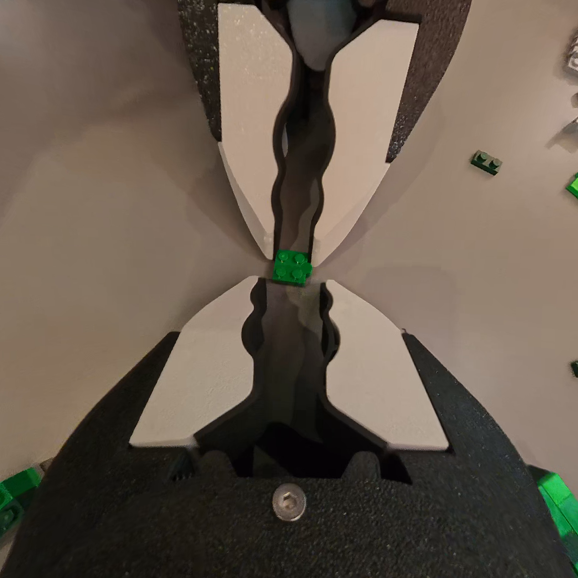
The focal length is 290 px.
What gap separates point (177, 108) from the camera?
17.0 centimetres

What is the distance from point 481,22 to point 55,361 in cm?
32.6

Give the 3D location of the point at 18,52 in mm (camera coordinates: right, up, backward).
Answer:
(-154, 134, -172)

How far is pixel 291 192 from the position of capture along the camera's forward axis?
162 mm

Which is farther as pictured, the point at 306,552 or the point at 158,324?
the point at 158,324

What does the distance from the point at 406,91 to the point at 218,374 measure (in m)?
0.11

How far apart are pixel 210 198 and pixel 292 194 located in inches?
1.74

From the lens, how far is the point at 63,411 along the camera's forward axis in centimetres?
12.8

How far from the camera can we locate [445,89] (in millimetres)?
186

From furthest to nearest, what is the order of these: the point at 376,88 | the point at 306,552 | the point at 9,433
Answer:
the point at 9,433 → the point at 376,88 → the point at 306,552

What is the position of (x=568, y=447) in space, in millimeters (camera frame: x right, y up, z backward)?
(138, -79, -137)

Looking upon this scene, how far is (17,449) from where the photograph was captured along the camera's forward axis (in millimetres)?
123

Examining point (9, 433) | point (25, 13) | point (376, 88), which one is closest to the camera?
point (376, 88)

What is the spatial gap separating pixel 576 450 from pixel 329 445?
151 mm

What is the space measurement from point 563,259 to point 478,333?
70mm

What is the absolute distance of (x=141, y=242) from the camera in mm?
150

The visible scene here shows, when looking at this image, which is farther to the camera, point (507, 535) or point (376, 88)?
point (376, 88)

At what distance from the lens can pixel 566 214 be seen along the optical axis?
16.9cm

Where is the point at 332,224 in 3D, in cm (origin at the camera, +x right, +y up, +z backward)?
(1.9, 2.8, -12.6)

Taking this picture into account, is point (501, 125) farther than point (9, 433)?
Yes

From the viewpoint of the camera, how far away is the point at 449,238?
0.16 metres

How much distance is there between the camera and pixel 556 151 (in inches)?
7.07

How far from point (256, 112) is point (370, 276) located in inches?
3.61
